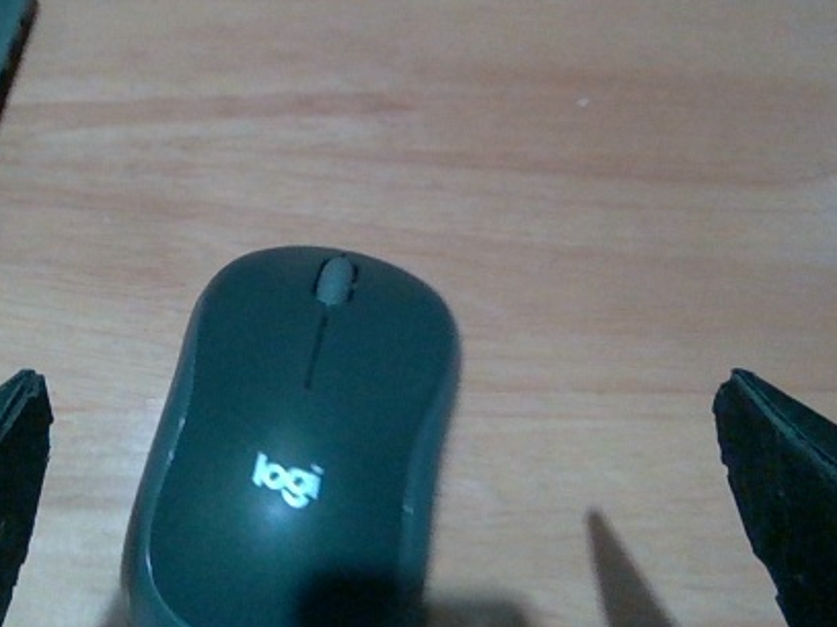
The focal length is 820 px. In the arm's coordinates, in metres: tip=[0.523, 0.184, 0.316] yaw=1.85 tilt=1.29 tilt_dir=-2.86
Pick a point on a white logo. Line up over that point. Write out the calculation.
White logo: at (286, 477)
Going straight down, the gripper lands at: (354, 561)
Gap right in the image ≈ -0.012 m
Gap up in the image ≈ 0.013 m
Image right, in the arm's axes = (cos(yaw), sin(yaw)) = (cos(1.85), sin(1.85)) = (-0.276, 0.961)
Image up, in the arm's axes = (-sin(yaw), cos(yaw)) = (-0.961, -0.276)
Move = gap right × image right + gap up × image up = -0.012 × (-0.276, 0.961) + 0.013 × (-0.961, -0.276) = (-0.009, -0.015) m
Target = tip + move = (0.523, 0.184) + (-0.009, -0.015) = (0.514, 0.169) m
Length of the move = √((-0.009)² + (-0.015)²) = 0.017 m
Lined up already (within 0.02 m)? 0.017 < 0.02, so yes
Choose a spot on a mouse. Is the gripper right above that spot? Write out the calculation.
Mouse: at (299, 426)
Going straight down, the gripper lands at: (354, 561)
Gap right in the image ≈ -0.010 m
Gap up in the image ≈ 0.023 m
Image right, in the arm's axes = (cos(yaw), sin(yaw)) = (cos(1.85), sin(1.85)) = (-0.276, 0.961)
Image up, in the arm's axes = (-sin(yaw), cos(yaw)) = (-0.961, -0.276)
Move = gap right × image right + gap up × image up = -0.010 × (-0.276, 0.961) + 0.023 × (-0.961, -0.276) = (-0.019, -0.016) m
Target = tip + move = (0.523, 0.184) + (-0.019, -0.016) = (0.504, 0.168) m
Length of the move = √((-0.019)² + (-0.016)²) = 0.025 m
Lined up (within 0.02 m)? 0.025 ≥ 0.02, so no
